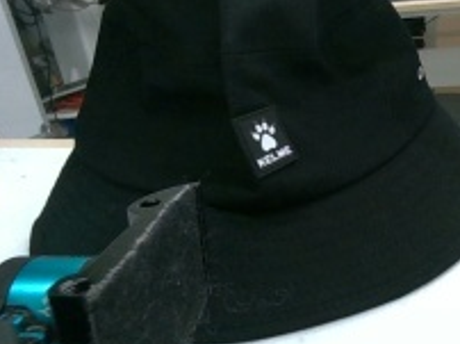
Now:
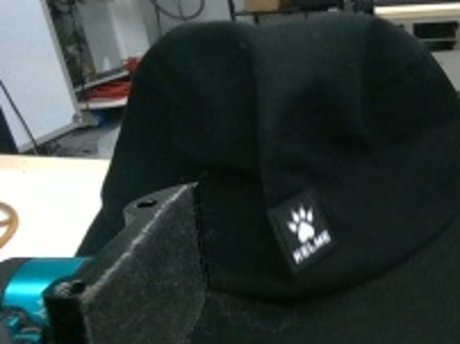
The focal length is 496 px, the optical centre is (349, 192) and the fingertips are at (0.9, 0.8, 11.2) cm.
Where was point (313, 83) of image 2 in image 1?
[271, 6]
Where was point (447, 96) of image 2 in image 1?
[399, 31]
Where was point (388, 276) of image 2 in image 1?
[348, 191]
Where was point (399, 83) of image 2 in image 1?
[353, 17]
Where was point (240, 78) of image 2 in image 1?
[202, 4]
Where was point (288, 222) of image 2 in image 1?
[251, 132]
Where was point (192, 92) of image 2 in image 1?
[158, 25]
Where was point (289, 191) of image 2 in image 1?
[252, 104]
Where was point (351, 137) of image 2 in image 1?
[310, 63]
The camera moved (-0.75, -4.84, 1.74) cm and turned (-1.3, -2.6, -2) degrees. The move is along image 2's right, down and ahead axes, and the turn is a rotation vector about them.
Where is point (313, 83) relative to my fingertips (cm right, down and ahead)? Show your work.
In image 1: (271, 6)
Lens distortion: small
Corrected for the turn = (271, 6) rotated by (1.3, 2.6, 2) degrees = (300, -8)
Parallax in y = -8 - 83 = -91 px
Pixels from centre = -8 - 192 = -200 px
Depth = (focal length * move down - pixels from centre * move ahead) / parallax = (496 * (-4.84) - (-200) * 1.74) / (-91) = (-2400.64 - (-348)) / (-91) = -2052.64 / (-91) = 22.6 cm
Right of the camera = (x - centre x) * depth / focal length = (313 - 349) * 22.6 / 496 = -1.6 cm
Down from the camera = (y - centre y) * depth / focal length = (83 - 192) * 22.6 / 496 = -5.0 cm
From the fingertips = (right, down, depth) - fingertips = (-1.6, -5.0, 22.6) - (0.9, 0.8, 11.2) = (-2.5, -5.8, 11.4) cm
Between the fingers? no
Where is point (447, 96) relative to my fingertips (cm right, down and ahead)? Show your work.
In image 1: (399, 31)
Lens distortion: small
Corrected for the turn = (399, 31) rotated by (1.3, 2.6, 2) degrees = (428, 20)
Parallax in y = 20 - 96 = -76 px
Pixels from centre = 20 - 192 = -172 px
Depth = (focal length * move down - pixels from centre * move ahead) / parallax = (496 * (-4.84) - (-172) * 1.74) / (-76) = (-2400.64 - (-299.28)) / (-76) = -2101.36 / (-76) = 27.6 cm
Right of the camera = (x - centre x) * depth / focal length = (447 - 349) * 27.6 / 496 = 5.5 cm
Down from the camera = (y - centre y) * depth / focal length = (96 - 192) * 27.6 / 496 = -5.3 cm
From the fingertips = (right, down, depth) - fingertips = (5.5, -5.3, 27.6) - (0.9, 0.8, 11.2) = (4.6, -6.1, 16.4) cm
Between the fingers? no
